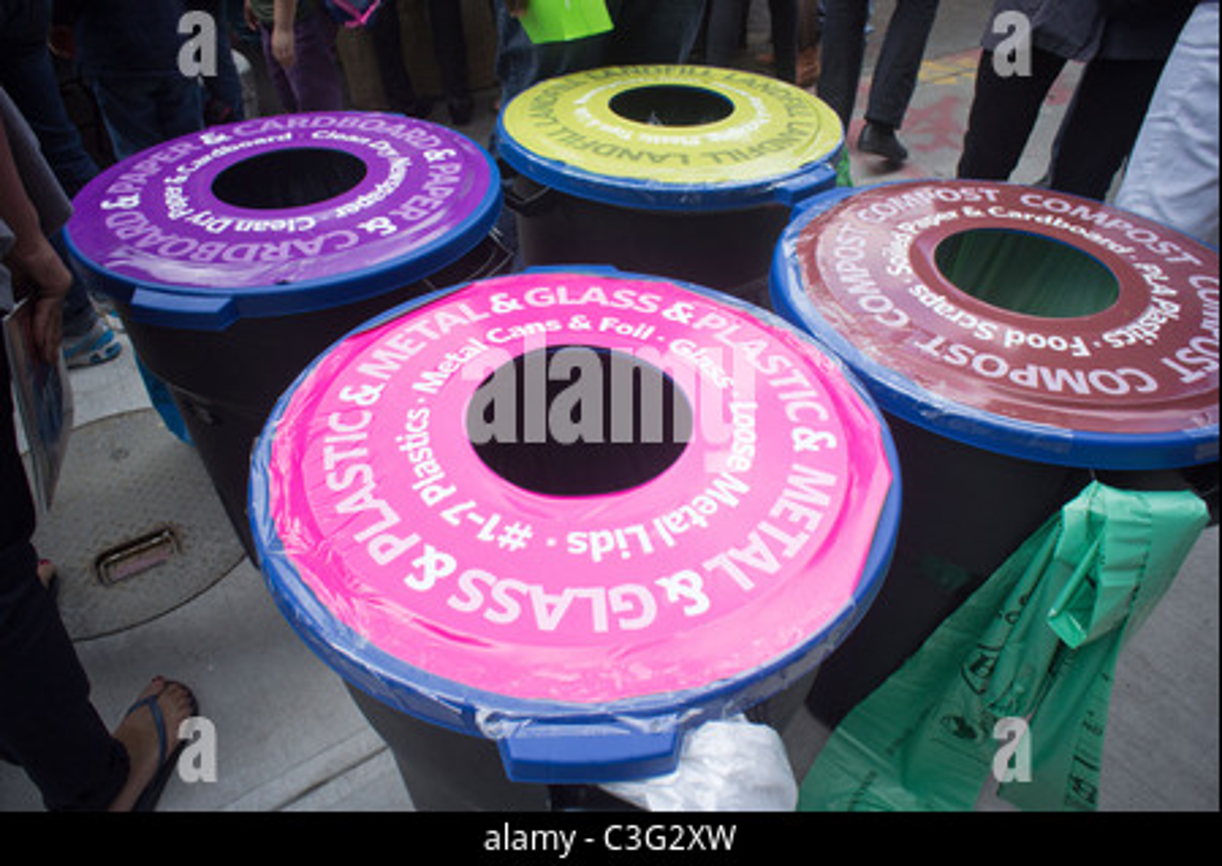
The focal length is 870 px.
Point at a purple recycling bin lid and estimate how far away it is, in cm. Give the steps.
Position in the image: (281, 215)
Edges: (74, 248), (498, 183)
Size in pixels = √((498 - 74)² + (248 - 183)²) = 429 px
Physical size ≈ 53.8 cm
Depth = focal length · physical size / size in pixels = 870 · 53.8 / 429 = 109.1 cm
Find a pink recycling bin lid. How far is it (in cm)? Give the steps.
Position in the image: (571, 563)
Edges: (251, 519), (897, 519)
Size in pixels = 897 - 251 = 646 px
Physical size ≈ 55.1 cm
Depth = focal length · physical size / size in pixels = 870 · 55.1 / 646 = 74.2 cm
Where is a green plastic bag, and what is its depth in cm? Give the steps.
Position in the image: (1016, 669)
Edges: (805, 810), (1196, 500)
Size in pixels = √((1196 - 805)² + (810 - 500)²) = 499 px
Physical size ≈ 58.2 cm
Depth = focal length · physical size / size in pixels = 870 · 58.2 / 499 = 101.5 cm
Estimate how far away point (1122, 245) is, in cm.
107.8
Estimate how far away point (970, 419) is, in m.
0.843
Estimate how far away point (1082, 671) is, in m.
0.990
